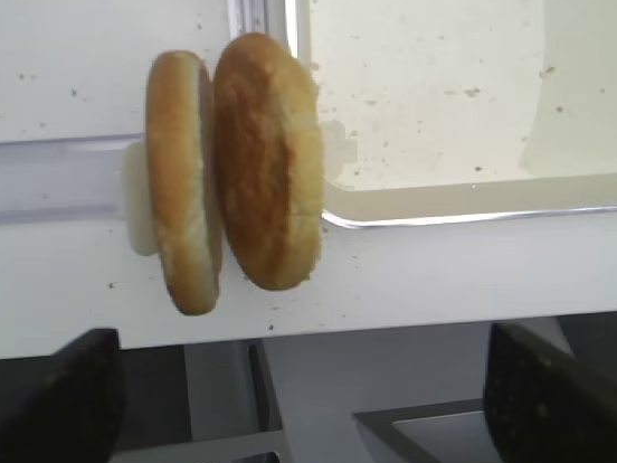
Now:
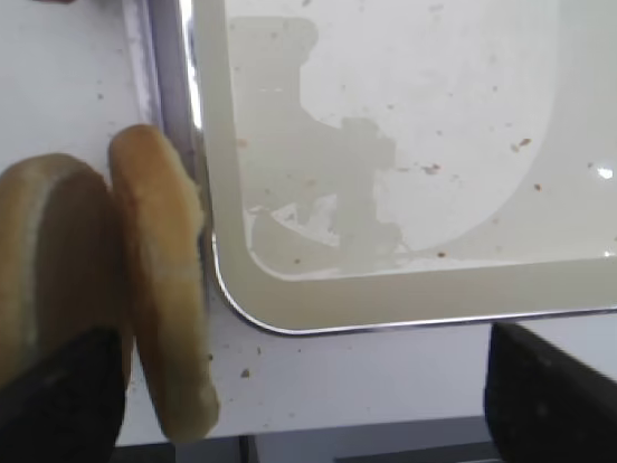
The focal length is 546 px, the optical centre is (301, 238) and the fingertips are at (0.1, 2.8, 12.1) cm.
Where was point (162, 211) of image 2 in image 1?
[291, 80]
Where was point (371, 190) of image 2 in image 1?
[423, 111]
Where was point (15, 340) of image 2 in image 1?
[190, 164]
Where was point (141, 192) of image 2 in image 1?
[271, 68]
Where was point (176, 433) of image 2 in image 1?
[286, 273]
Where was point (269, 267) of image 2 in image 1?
[333, 179]
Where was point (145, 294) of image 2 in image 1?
[267, 153]
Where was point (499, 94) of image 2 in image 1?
[528, 28]
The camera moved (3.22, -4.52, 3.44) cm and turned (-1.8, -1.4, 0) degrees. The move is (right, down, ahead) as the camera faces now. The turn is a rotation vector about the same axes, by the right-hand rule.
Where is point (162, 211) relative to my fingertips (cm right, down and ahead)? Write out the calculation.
Match in image 1: (291, 80)
Lens distortion: small
With the camera's turn undone = (291, 80) rotated by (1.8, 1.4, 0) degrees = (304, 61)
Shift in y = 61 − 211 = -150 px
Pixels from centre = 61 − 238 = -177 px
Depth = (focal length × move down − pixels from centre × move ahead) ÷ shift = (546 × (-4.52) − (-177) × 3.44) ÷ (-150) = (-2467.92 − (-608.88)) ÷ (-150) = -1859.04 ÷ (-150) = 12.4 cm
Right of the camera = (x − centre x) × depth ÷ focal length = (162 − 301) × 12.4 ÷ 546 = -3.2 cm
Down from the camera = (y − centre y) × depth ÷ focal length = (211 − 238) × 12.4 ÷ 546 = -0.6 cm
From the fingertips = (right, down, depth) − fingertips = (-3.2, -0.6, 12.4) − (0.1, 2.8, 12.1) = (-3.3, -3.4, 0.3) cm
Between the fingers? no
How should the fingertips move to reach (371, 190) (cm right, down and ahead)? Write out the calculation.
Match in image 1: (423, 111)
Lens distortion: small
With the camera's turn undone = (423, 111) rotated by (1.8, 1.4, 0) degrees = (438, 92)
Shift in y = 92 − 190 = -98 px
Pixels from centre = 92 − 238 = -146 px
Depth = (focal length × move down − pixels from centre × move ahead) ÷ shift = (546 × (-4.52) − (-146) × 3.44) ÷ (-98) = (-2467.92 − (-502.24)) ÷ (-98) = -1965.68 ÷ (-98) = 20.1 cm
Right of the camera = (x − centre x) × depth ÷ focal length = (371 − 301) × 20.1 ÷ 546 = 2.6 cm
Down from the camera = (y − centre y) × depth ÷ focal length = (190 − 238) × 20.1 ÷ 546 = -1.8 cm
From the fingertips = (right, down, depth) − fingertips = (2.6, -1.8, 20.1) − (0.1, 2.8, 12.1) = (2.5, -4.6, 8.0) cm
Between the fingers? no
